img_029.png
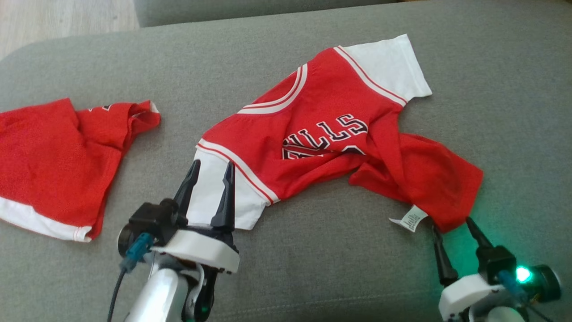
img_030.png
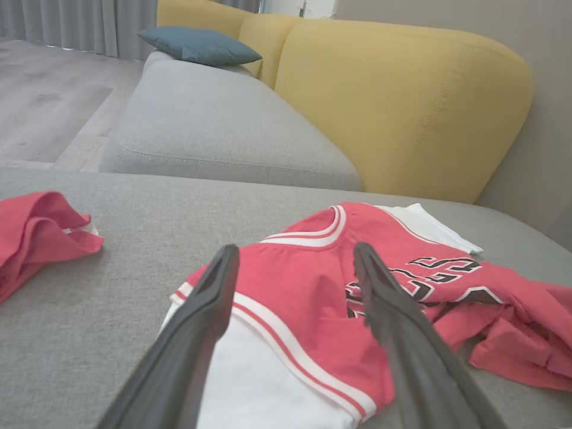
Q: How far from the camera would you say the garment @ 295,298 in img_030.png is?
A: about 8.2 in
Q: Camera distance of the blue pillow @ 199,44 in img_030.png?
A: about 57.3 in
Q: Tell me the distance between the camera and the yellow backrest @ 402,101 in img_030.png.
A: about 26.0 in
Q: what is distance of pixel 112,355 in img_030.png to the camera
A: about 6.8 in
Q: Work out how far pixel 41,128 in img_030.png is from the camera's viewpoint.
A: about 49.7 in
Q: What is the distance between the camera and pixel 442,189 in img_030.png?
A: about 27.7 in
